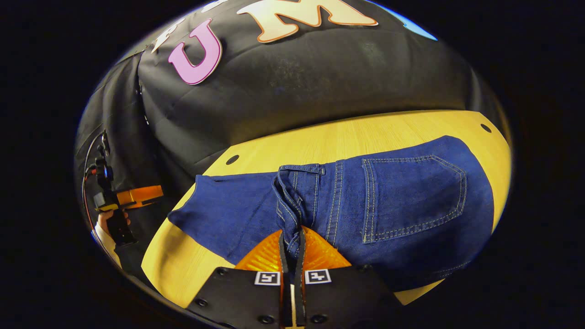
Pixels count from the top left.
(1) I want to know how far the table located at <356, 132> is from the surface at <396, 89>. [inches] Use a full sentence.
Solution: Measured in 3D, the distance from the table located at <356, 132> to the surface at <396, 89> is 8.0 inches.
(2) What's the depth of the table located at <356, 132> in this frame in inches? Use a full sentence.
Solution: Seen from the camera, the table located at <356, 132> lies at a depth of 11.8 inches.
(3) Is the separation between the surface at <396, 89> and the camera under 4.3 inches? Return a boolean.
Solution: False
(4) The surface at <289, 155> closer than the surface at <296, 210>? Return a boolean.
Solution: False
(5) In this image, which is closer: the surface at <358, 72> or the surface at <416, 156>? Use a full sentence.
Solution: Measured from the camera, the closer of the surface at <358, 72> and the surface at <416, 156> is the surface at <416, 156>.
(6) Ranking the surface at <367, 106> and the surface at <388, 204> by distance from the camera, which comes out farther? Use a full sentence.
Solution: Depth comparison of the surface at <367, 106> and the surface at <388, 204>: the farther is the surface at <367, 106>.
(7) How much distance lies between the surface at <367, 106> and the surface at <388, 204>, point to point in inches? Use a full sentence.
Solution: The surface at <367, 106> and the surface at <388, 204> sit about 12.9 inches from each other.
